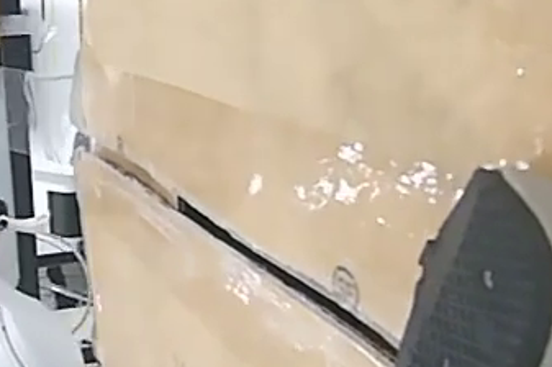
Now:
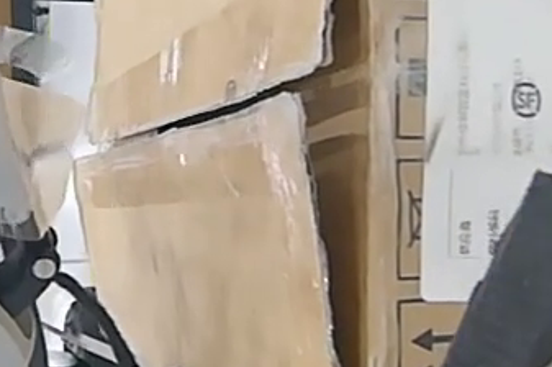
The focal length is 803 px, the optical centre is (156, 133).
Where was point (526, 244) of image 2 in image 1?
on the gripper
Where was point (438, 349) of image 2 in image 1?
out of view
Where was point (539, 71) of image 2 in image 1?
out of view
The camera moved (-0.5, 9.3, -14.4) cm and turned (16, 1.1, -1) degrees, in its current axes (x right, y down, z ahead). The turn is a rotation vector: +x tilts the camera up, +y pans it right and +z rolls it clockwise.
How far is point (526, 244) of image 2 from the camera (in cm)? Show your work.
In image 1: it moves with the camera, so can't triangulate
Depth ≈ 9.2 cm
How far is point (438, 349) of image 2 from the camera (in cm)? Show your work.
In image 1: out of view, so can't triangulate
Depth ≈ 22.5 cm
